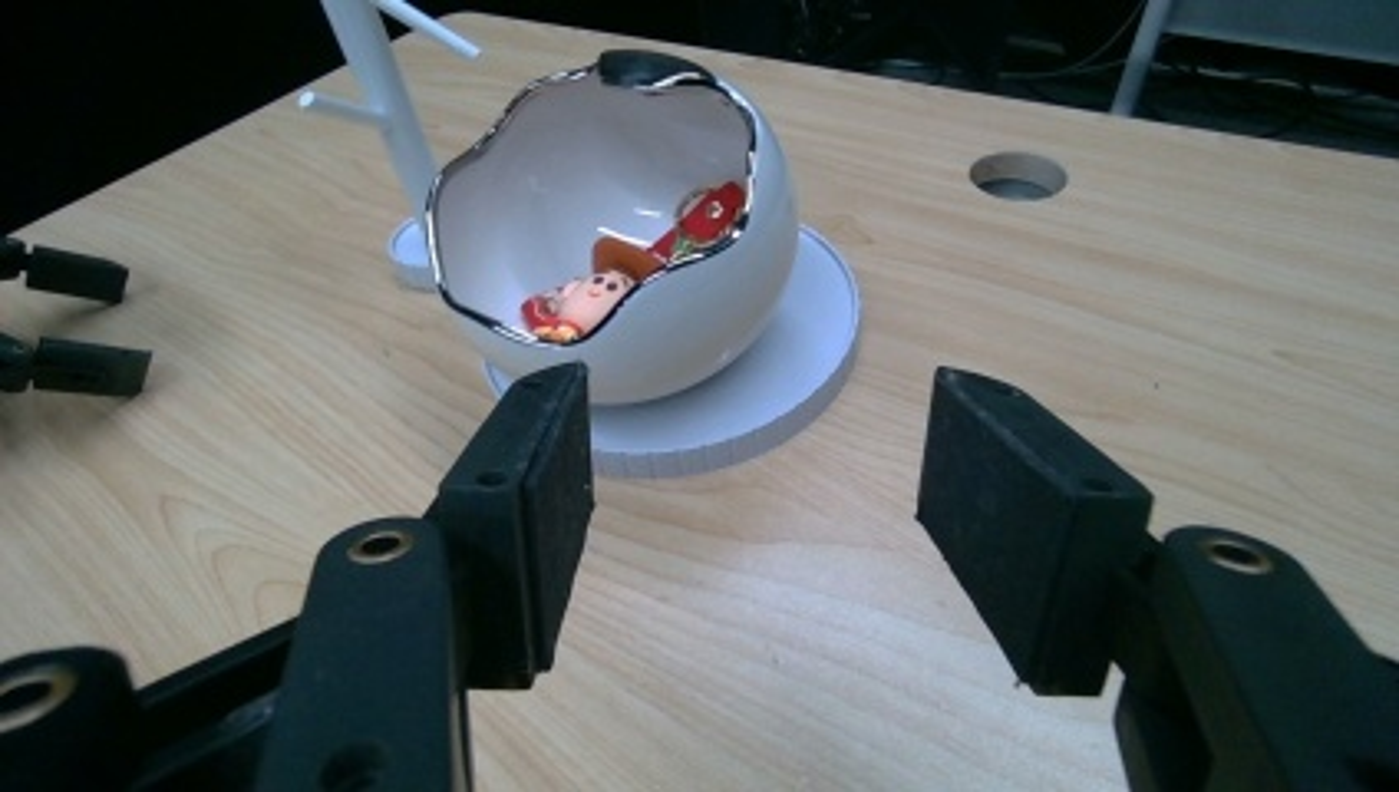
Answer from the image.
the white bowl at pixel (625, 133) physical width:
0.124 m.
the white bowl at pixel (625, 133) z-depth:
0.302 m.
